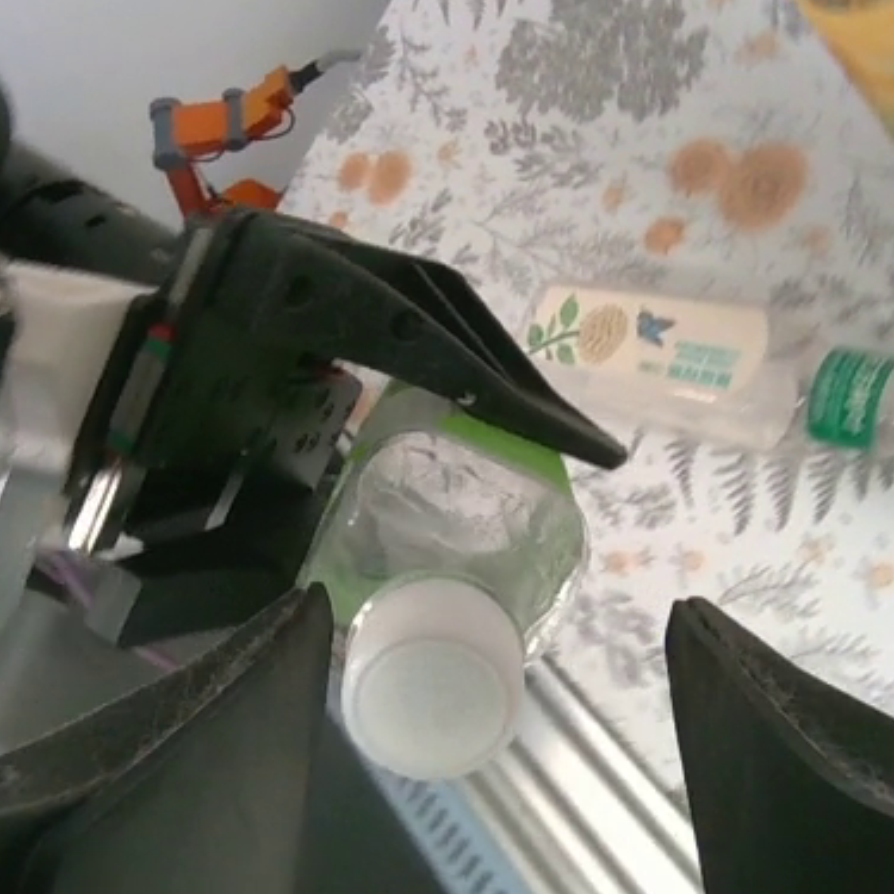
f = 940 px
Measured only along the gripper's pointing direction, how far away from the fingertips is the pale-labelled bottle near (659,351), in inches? 9.0 inches or so.
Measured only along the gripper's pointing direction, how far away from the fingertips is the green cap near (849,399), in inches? 7.3 inches or so.
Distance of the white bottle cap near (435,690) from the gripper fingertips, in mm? My estimate: 21 millimeters.
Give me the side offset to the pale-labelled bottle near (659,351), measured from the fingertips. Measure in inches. Estimate: 2.6 inches to the right.
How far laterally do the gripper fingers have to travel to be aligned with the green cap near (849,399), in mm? Close to 136 millimeters to the right.
